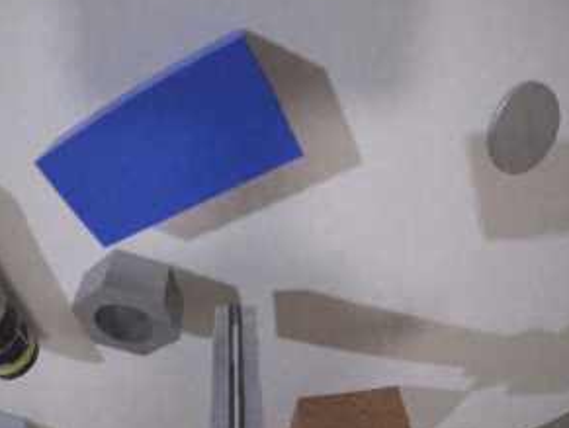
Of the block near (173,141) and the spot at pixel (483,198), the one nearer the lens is the block near (173,141).
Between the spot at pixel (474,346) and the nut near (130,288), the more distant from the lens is the spot at pixel (474,346).
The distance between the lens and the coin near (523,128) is 79 mm.
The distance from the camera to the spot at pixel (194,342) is 113 mm.
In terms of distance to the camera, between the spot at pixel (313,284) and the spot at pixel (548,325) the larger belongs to the spot at pixel (548,325).
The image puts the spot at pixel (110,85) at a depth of 64 mm.
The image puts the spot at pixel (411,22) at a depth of 65 mm.
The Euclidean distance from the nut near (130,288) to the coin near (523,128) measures 105 mm.
